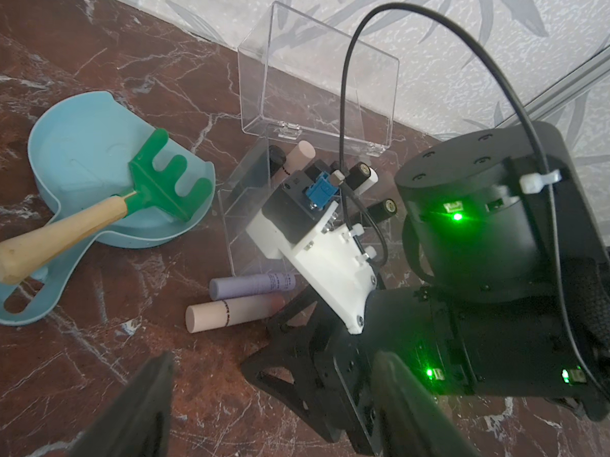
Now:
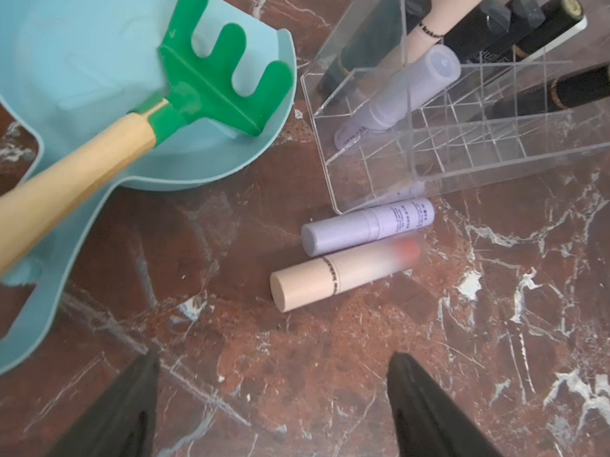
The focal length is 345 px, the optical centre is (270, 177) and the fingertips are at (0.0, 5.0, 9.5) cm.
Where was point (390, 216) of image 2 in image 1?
[267, 280]
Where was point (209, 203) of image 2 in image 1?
[150, 260]
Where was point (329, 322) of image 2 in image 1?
[222, 348]
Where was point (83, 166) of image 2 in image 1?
[87, 219]
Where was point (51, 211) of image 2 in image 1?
[69, 239]
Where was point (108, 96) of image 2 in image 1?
[93, 186]
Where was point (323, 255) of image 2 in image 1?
[222, 299]
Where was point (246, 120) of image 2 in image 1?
[180, 211]
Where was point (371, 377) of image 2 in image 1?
[249, 389]
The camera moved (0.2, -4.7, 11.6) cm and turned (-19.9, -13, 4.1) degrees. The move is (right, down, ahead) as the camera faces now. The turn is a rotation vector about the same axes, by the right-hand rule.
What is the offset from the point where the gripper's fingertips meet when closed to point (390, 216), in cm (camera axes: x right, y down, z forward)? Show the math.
In image 1: (267, 280)
Lens distortion: small, but non-square pixels can throw off triangulation
Depth ≈ 19.3 cm
Right of the camera = (x − centre x) × depth / focal length = (390 − 270) × 19.3 / 345 = 6.7 cm
Down from the camera = (y − centre y) × depth / focal length = (216 − 177) × 19.3 / 345 = 2.2 cm
Offset = (right, down, depth) − fingertips = (6.7, 2.2, 19.3) − (0.0, 5.0, 9.5) = (6.7, -2.8, 9.8) cm
If I closed now, would that point be between the fingertips? no
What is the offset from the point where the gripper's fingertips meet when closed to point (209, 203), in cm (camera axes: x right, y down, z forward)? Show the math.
In image 1: (150, 260)
Lens distortion: small, but non-square pixels can throw off triangulation
Depth ≈ 18.2 cm
Right of the camera = (x − centre x) × depth / focal length = (209 − 270) × 18.2 / 345 = -3.2 cm
Down from the camera = (y − centre y) × depth / focal length = (203 − 177) × 18.2 / 345 = 1.4 cm
Offset = (right, down, depth) − fingertips = (-3.2, 1.4, 18.2) − (0.0, 5.0, 9.5) = (-3.2, -3.6, 8.7) cm
If I closed now, would that point be between the fingertips? no
